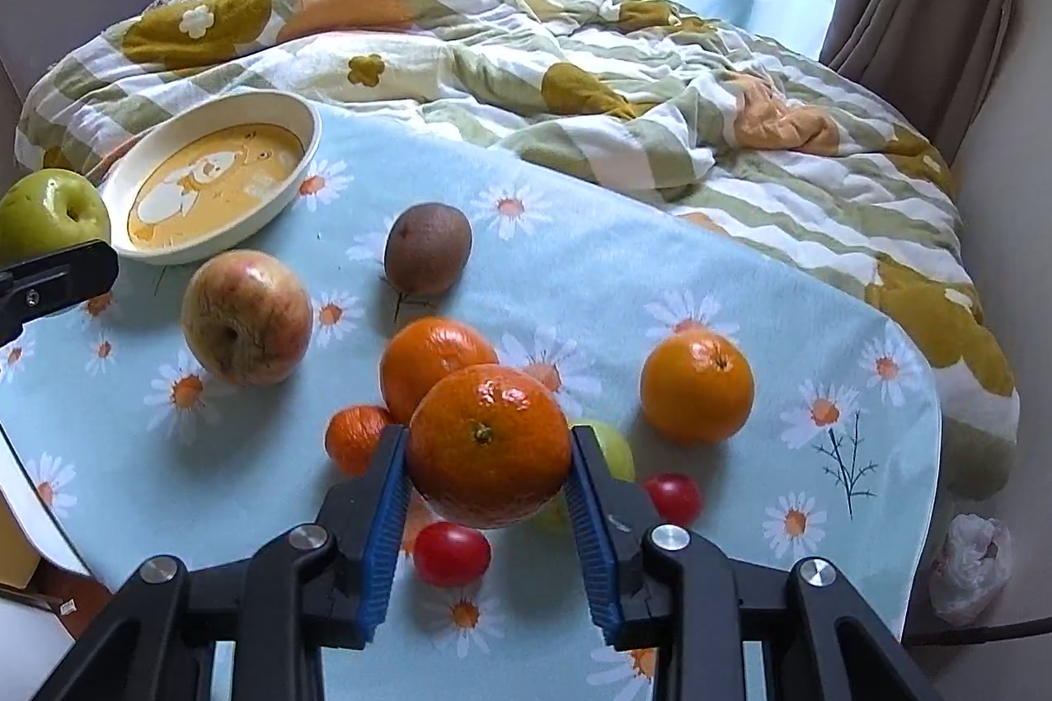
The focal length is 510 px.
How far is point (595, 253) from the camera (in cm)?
32.0
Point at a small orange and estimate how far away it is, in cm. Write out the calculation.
Location: (429, 348)
Edges: (381, 392), (472, 329)
Apparent span = √((472 - 381)² + (392 - 329)²) = 111 px
Physical span ≈ 5.2 cm
Distance from the camera = focal length × physical span / apparent span = 510 × 5.2 / 111 = 23.9 cm
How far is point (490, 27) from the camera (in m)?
0.848
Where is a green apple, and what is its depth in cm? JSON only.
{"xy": [58, 195], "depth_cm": 12.6}
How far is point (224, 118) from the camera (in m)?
0.398
